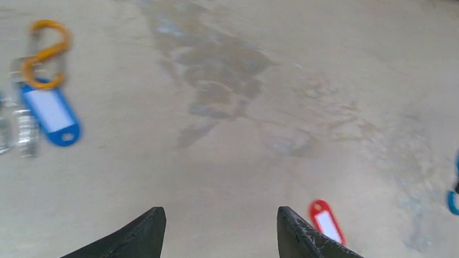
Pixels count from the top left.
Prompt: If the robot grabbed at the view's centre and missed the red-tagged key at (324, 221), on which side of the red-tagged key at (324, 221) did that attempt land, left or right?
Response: left

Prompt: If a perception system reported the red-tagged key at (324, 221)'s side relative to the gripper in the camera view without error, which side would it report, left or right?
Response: right

